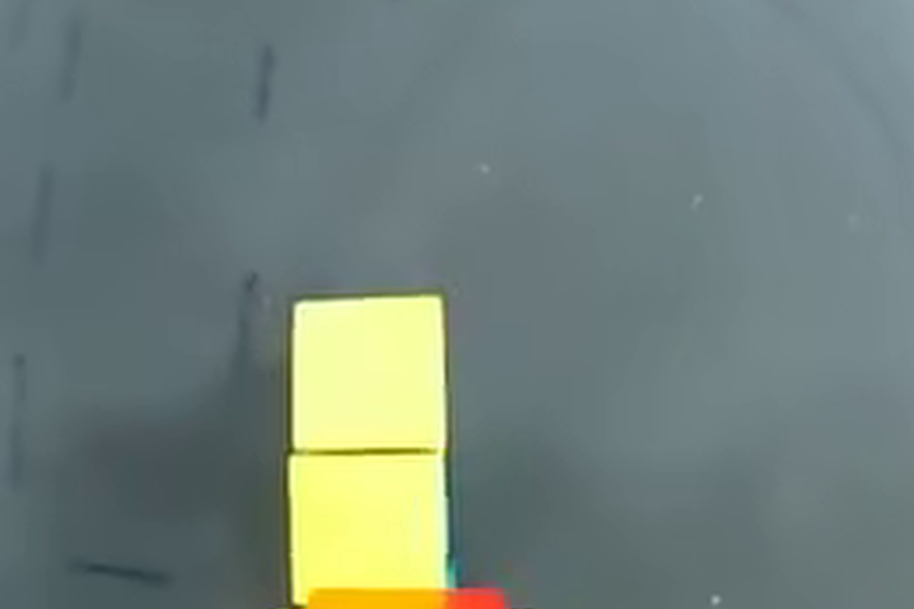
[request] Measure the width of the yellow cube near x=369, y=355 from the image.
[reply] 2.9 cm.
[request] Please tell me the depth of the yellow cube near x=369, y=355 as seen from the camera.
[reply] 14.7 cm.
